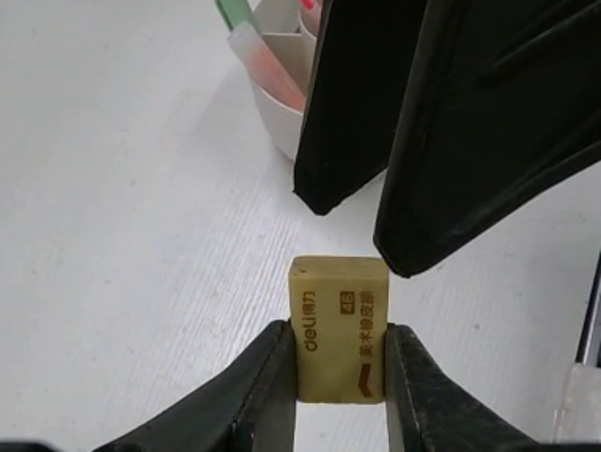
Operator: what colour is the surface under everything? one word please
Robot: white
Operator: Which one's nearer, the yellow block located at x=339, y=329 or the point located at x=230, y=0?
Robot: the yellow block
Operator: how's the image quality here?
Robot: it's a bit soft and grainy, but the main things are clear enough to make out.
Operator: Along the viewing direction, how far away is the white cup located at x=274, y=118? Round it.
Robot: approximately 46 cm
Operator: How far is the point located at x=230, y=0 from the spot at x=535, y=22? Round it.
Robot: approximately 35 cm
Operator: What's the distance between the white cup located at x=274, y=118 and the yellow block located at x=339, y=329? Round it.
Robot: approximately 34 cm
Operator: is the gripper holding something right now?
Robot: yes, it is
